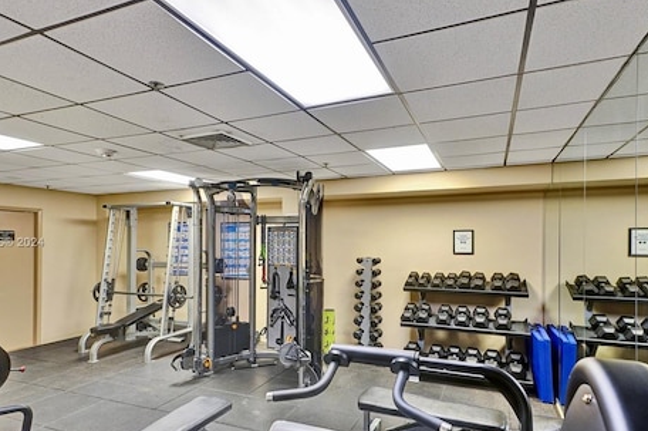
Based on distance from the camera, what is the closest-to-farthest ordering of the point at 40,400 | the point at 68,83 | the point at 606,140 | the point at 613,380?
the point at 613,380, the point at 68,83, the point at 606,140, the point at 40,400

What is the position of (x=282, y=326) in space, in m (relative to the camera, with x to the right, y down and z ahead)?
(-0.52, 1.37, 4.49)

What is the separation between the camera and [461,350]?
438 centimetres

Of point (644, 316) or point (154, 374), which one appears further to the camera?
point (154, 374)

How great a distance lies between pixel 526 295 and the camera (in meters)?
4.22

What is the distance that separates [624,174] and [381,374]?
3.18m

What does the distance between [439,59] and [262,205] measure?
446 cm

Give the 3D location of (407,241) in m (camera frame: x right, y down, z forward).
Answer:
(1.14, 0.37, 5.19)

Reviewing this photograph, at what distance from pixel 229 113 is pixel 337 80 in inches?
34.1

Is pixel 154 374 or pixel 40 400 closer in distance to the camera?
pixel 40 400

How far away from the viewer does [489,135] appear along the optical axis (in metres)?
3.21

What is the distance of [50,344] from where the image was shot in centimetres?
571

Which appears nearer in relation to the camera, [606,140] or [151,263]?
[606,140]

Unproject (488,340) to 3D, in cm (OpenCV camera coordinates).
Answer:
(206, 159, 466)

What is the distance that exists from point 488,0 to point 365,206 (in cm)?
407

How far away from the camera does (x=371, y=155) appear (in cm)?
391

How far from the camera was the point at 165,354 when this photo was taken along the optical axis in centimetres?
520

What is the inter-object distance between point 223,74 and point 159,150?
1868 mm

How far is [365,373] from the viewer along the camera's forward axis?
14.9ft

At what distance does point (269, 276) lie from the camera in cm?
460

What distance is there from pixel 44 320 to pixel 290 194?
4.47 metres

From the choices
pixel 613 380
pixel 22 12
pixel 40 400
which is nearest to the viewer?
pixel 613 380

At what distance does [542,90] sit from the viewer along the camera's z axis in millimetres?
2293
